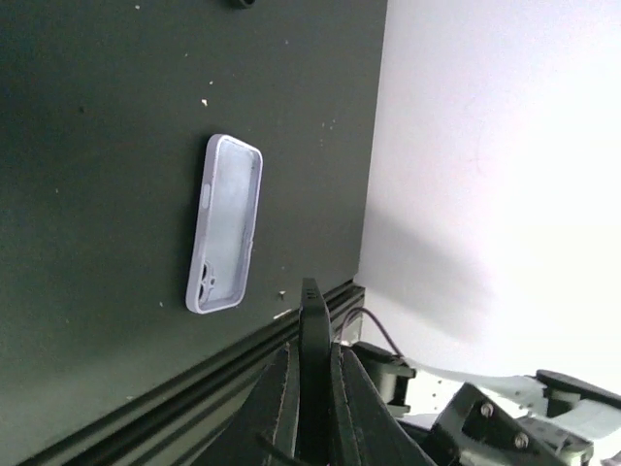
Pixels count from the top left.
### Looking at this photo, what's the depth of the point at (x=123, y=375)?
Options: 137 millimeters | 266 millimeters
266 millimeters

### Can you estimate how far the point at (x=251, y=242) is from the lavender phone case @ (x=225, y=223)?
Options: 45 millimeters | 92 millimeters
45 millimeters

### For this image, determine the depth of the lavender phone case @ (x=225, y=223).
Options: 343 millimeters | 211 millimeters | 910 millimeters | 559 millimeters
343 millimeters

### Tell me the depth offset from the point at (x=129, y=44) to the point at (x=373, y=114).
Options: 316 millimeters | 491 millimeters
491 millimeters

### Length of the straight line joining the point at (x=123, y=375) and the point at (x=129, y=44)?
Options: 311 millimeters | 220 millimeters
220 millimeters

### does the point at (x=269, y=18) sit further than 200 millimeters away from the lens
Options: No | Yes
Yes

### Who's closer to the camera, the point at (x=251, y=242) or the point at (x=146, y=50)?
Options: the point at (x=251, y=242) | the point at (x=146, y=50)
the point at (x=146, y=50)

### Determine the distance from the point at (x=146, y=50) to the point at (x=110, y=419).
Options: 250 millimeters | 401 millimeters
250 millimeters

